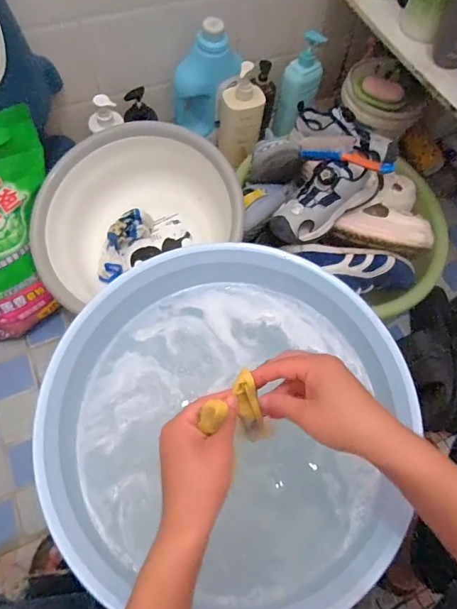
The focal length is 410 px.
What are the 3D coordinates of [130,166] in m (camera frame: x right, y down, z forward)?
(-0.179, -0.254, 0.741)

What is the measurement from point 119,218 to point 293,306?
403mm

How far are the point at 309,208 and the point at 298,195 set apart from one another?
0.143 ft

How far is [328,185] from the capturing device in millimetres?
614

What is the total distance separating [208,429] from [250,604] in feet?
0.614

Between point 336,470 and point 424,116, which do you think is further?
point 424,116

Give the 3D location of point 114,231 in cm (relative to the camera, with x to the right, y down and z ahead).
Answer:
(-20.9, -13.5, 74.5)

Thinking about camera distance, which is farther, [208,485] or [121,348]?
[121,348]

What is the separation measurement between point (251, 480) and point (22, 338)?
512 mm

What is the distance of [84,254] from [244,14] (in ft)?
1.908

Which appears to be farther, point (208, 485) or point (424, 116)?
point (424, 116)

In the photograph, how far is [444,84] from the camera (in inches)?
24.86

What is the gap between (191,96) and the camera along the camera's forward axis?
0.787m

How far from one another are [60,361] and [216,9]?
755mm

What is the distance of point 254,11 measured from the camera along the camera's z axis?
0.804 metres

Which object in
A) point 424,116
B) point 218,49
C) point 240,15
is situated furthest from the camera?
point 424,116

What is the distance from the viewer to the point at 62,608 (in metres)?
0.362

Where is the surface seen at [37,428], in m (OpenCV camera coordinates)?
(-0.186, 0.121, 0.404)

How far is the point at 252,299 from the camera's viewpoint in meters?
0.538

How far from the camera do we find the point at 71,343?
444 mm

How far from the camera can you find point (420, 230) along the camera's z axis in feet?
2.146

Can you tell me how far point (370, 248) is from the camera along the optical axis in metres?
0.684

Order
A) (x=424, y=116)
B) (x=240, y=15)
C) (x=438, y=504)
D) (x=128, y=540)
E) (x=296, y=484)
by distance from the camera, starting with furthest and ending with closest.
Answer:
(x=424, y=116)
(x=240, y=15)
(x=296, y=484)
(x=128, y=540)
(x=438, y=504)
